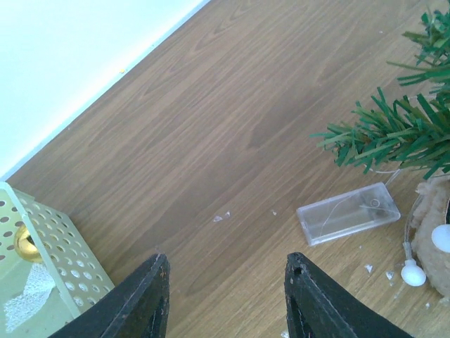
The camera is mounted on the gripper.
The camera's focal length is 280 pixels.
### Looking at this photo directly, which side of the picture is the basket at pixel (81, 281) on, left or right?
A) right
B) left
B

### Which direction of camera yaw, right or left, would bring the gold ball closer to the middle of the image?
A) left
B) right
A

